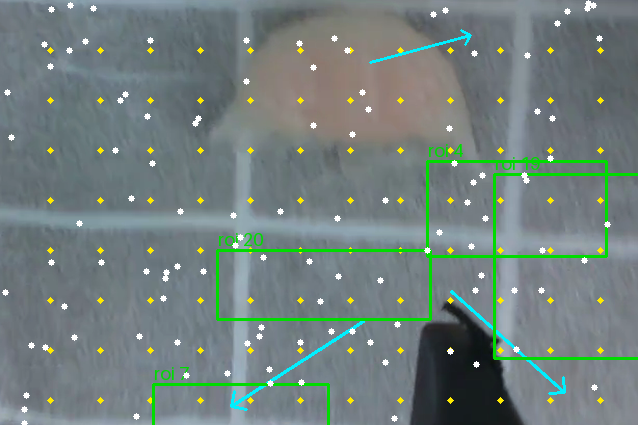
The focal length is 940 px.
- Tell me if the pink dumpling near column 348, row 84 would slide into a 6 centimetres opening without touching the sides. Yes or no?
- Yes.
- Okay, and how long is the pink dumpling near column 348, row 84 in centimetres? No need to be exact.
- 4 centimetres.
